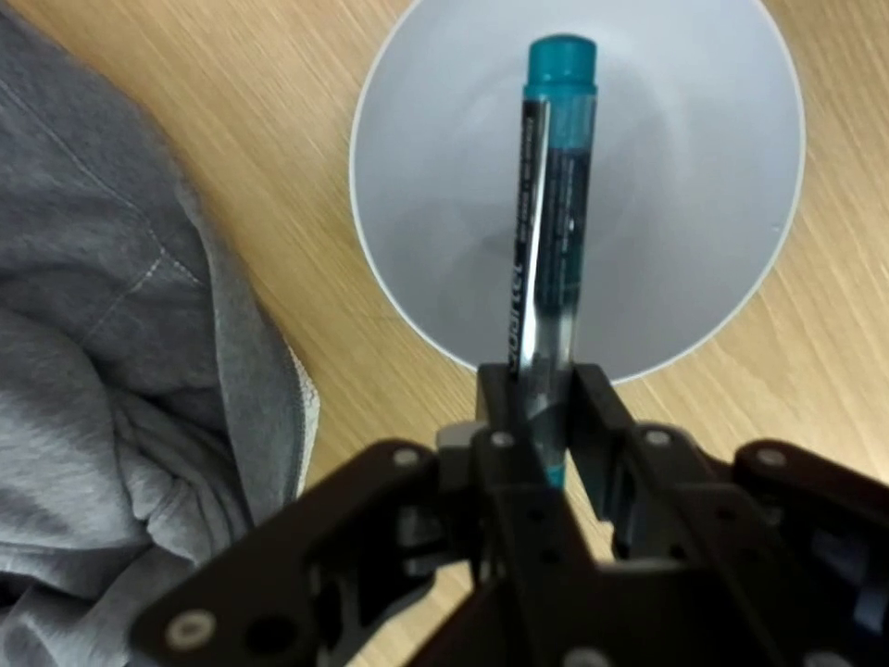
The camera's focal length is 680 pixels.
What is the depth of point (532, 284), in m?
0.150
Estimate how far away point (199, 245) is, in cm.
29.7
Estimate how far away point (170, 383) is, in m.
0.316
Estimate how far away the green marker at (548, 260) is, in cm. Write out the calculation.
Real size ≈ 1.5 cm
Endpoints: (514, 257), (582, 263)
Size in the image = √((582 - 514)² + (263 - 257)²) = 68 px
Distance = focal length · real size / size in the image = 680 · 1.5 / 68 = 15.0 cm
